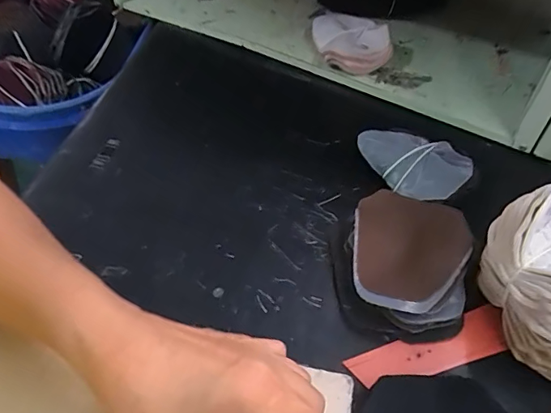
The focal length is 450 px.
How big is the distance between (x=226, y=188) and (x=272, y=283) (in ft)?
0.37

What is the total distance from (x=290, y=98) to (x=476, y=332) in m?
0.33

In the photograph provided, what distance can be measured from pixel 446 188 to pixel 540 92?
0.14 m

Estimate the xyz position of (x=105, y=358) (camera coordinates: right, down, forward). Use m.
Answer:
(-0.077, 0.069, 0.206)

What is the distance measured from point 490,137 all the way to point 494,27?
13.97 inches

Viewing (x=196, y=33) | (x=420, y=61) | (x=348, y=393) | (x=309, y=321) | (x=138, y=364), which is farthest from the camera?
(x=196, y=33)

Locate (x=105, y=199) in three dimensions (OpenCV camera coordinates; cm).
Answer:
(-15.2, -0.6, 40.6)

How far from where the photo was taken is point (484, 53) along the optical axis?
583 mm

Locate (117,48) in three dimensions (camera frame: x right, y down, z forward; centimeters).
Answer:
(-23.0, -23.0, 65.9)

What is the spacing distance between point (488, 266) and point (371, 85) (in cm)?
25.6

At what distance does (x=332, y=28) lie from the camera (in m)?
0.55

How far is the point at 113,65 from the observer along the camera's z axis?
66.1 centimetres

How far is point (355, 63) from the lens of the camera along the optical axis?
505 millimetres

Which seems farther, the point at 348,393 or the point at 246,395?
the point at 348,393

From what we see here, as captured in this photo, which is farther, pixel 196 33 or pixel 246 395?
pixel 196 33

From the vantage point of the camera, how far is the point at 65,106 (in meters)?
0.56

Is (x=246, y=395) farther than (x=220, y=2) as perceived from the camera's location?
No

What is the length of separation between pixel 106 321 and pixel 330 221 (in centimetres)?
22.4

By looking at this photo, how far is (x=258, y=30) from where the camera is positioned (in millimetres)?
569

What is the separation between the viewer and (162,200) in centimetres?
41.0

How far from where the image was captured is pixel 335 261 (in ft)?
1.20

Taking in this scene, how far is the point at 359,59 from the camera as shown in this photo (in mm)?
503

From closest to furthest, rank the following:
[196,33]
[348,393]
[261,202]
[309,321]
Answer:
[348,393] → [309,321] → [261,202] → [196,33]
